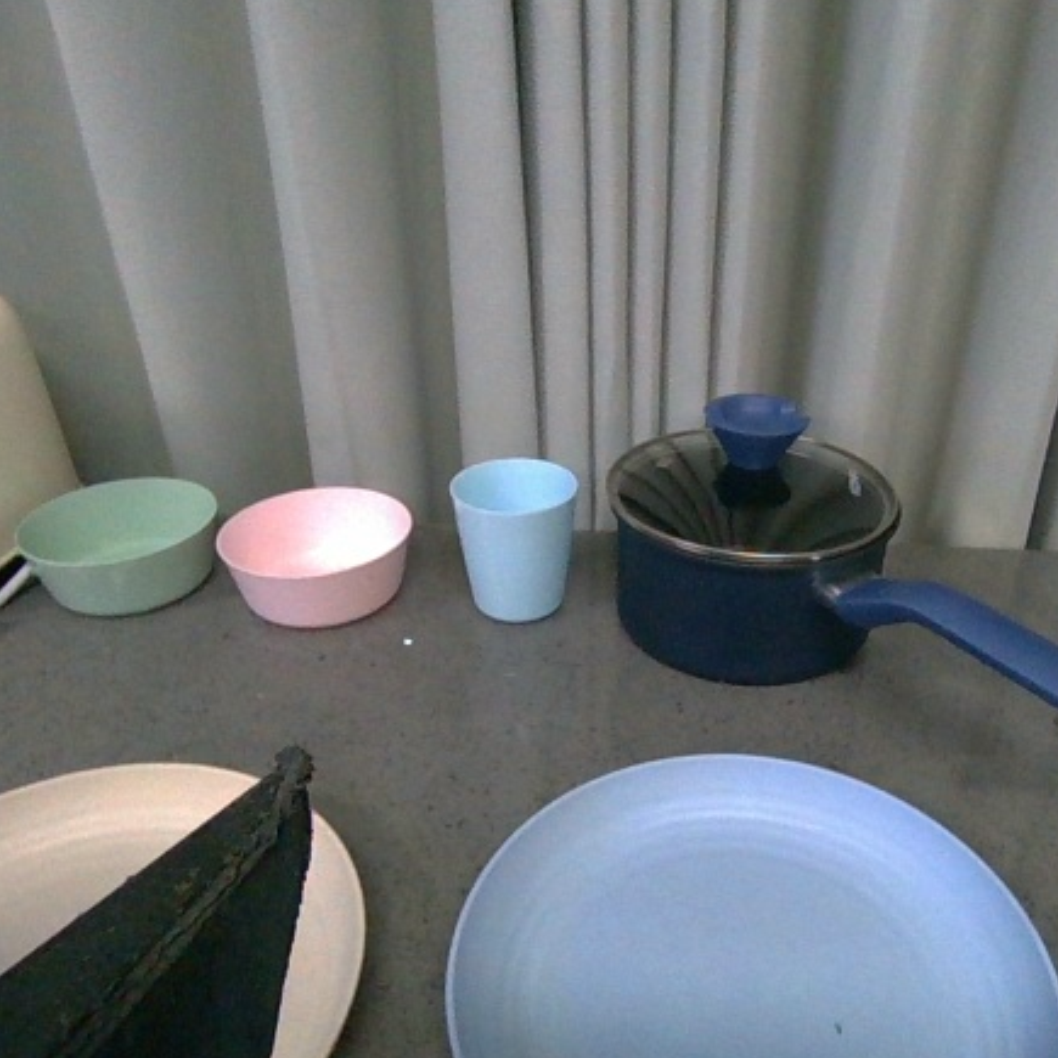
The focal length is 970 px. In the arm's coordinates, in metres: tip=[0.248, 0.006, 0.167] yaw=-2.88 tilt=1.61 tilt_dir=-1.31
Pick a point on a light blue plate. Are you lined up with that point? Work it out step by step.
Light blue plate: pixel (752, 983)
Going straight down, the gripper lands: below the image
Offset right in the image ≈ 0.039 m
Offset up in the image ≈ 0.181 m
Image right, in the arm's axes = (cos(yaw), sin(yaw)) = (cos(-2.88), sin(-2.88)) = (-0.966, -0.259)
Image up, in the arm's axes = (-sin(yaw), cos(yaw)) = (0.259, -0.966)
Move = offset right × image right + offset up × image up = 0.039 × (-0.966, -0.259) + 0.181 × (0.259, -0.966) = (0.009, -0.185) m
New position = tip + move = (0.248, 0.006) + (0.009, -0.185) = (0.257, -0.179) m
Distance to move = √(0.009² + (-0.185)²) = 0.185 m
Lined up (within 0.02 m)? 0.185 ≥ 0.02, so no
